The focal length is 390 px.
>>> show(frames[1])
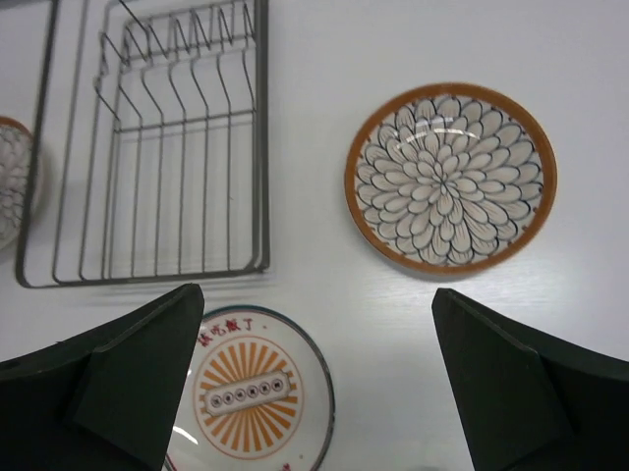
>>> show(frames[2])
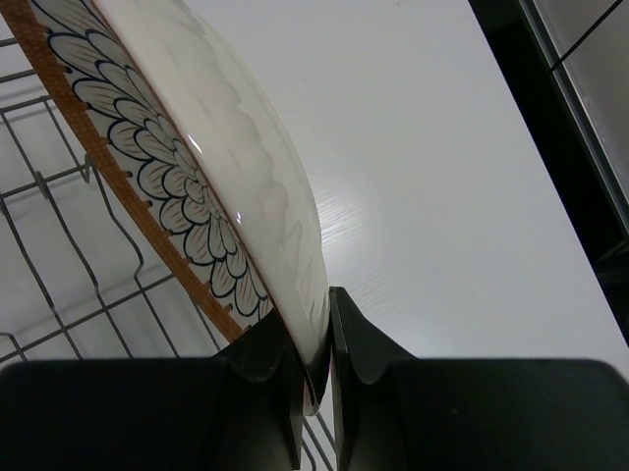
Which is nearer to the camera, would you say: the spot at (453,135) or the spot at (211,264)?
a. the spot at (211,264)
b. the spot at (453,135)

a

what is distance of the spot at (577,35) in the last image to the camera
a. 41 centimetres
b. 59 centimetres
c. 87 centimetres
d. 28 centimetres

b

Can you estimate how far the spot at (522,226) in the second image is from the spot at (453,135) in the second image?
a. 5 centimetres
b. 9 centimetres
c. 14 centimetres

c

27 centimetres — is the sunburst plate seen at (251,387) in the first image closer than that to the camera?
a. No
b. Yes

a

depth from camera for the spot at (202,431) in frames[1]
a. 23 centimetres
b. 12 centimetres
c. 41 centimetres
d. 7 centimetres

c

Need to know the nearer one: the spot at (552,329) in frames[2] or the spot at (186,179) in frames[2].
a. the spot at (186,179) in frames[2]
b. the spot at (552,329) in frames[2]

a

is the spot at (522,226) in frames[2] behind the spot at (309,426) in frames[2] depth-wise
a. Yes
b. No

a

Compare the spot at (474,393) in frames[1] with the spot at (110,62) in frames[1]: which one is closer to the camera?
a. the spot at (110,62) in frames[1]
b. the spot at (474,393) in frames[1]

b

